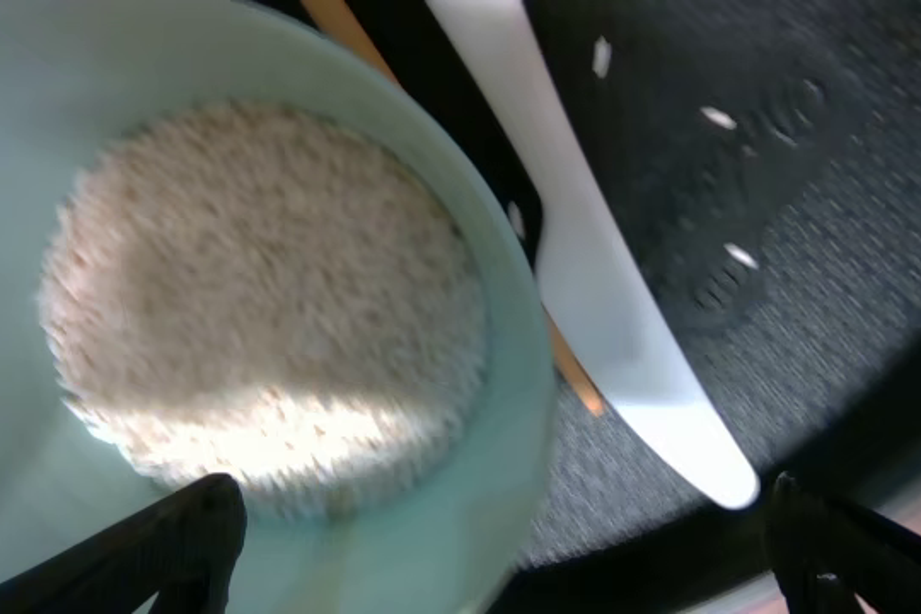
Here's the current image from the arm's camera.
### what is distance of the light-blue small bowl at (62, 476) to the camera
11.9 cm.

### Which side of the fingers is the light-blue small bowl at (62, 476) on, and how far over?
9.6 cm left.

